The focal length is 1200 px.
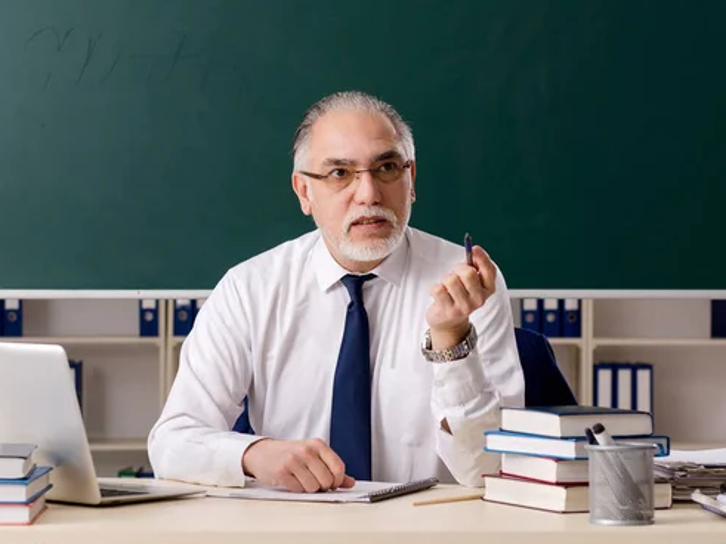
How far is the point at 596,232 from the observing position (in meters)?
3.58

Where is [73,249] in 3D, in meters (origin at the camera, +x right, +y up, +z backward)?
(-0.84, 0.07, -3.49)

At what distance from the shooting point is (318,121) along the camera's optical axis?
2.45 metres

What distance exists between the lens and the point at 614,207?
358 centimetres

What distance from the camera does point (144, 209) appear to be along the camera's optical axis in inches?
138

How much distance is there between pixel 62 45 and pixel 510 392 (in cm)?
192

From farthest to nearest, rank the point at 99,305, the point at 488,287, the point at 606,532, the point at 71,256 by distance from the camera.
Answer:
the point at 99,305
the point at 71,256
the point at 488,287
the point at 606,532

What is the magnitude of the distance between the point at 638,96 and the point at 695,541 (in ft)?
7.35

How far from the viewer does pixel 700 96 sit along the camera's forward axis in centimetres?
355

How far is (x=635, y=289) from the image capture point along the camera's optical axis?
3591mm

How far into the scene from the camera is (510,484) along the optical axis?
5.62 ft

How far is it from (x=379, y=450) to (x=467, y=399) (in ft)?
1.42

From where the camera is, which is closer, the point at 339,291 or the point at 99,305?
the point at 339,291

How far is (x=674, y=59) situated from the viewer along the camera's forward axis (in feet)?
11.6

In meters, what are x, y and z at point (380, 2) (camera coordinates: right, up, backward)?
(0.05, 0.79, -3.51)

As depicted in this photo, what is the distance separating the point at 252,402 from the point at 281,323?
0.18 m

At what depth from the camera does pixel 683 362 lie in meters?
5.86

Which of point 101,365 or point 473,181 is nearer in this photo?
point 473,181

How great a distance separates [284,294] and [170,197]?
3.78 ft

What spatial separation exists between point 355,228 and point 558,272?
1.35 m

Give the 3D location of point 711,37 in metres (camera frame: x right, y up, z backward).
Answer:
(1.02, 0.68, -3.53)

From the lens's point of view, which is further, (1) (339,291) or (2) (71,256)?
(2) (71,256)

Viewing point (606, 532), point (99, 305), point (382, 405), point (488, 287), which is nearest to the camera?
point (606, 532)
